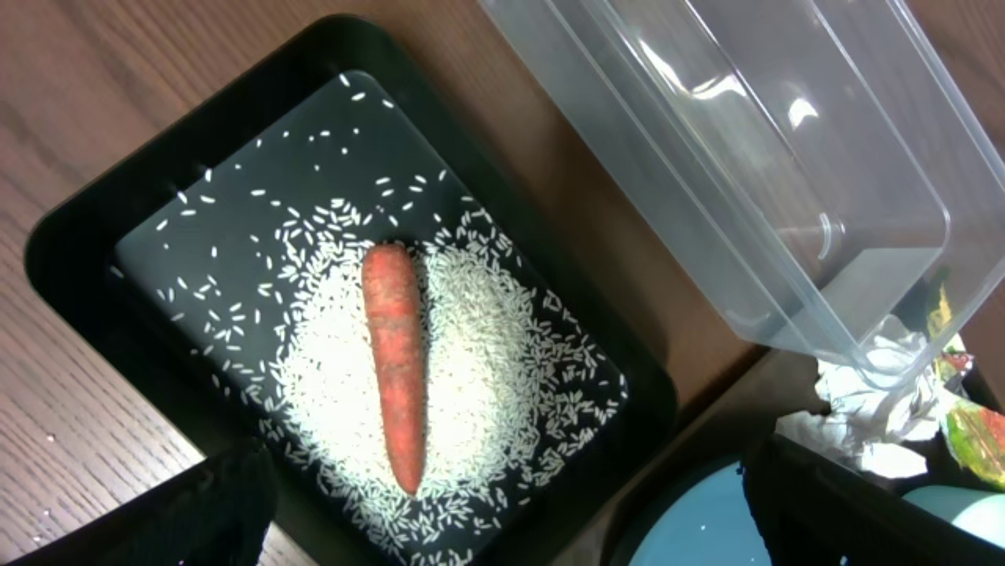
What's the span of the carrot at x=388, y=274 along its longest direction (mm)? about 131 millimetres
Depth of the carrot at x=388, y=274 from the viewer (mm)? about 253 millimetres
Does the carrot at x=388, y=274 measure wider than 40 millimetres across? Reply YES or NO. NO
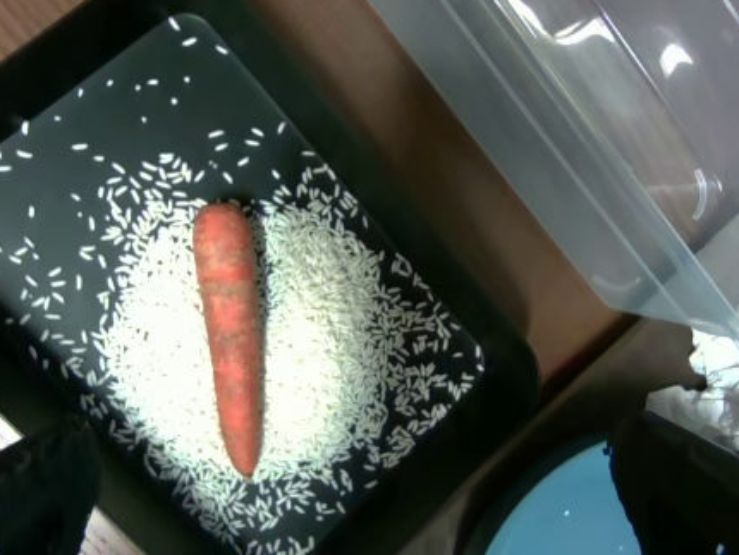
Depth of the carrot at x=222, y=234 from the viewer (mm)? about 253 millimetres
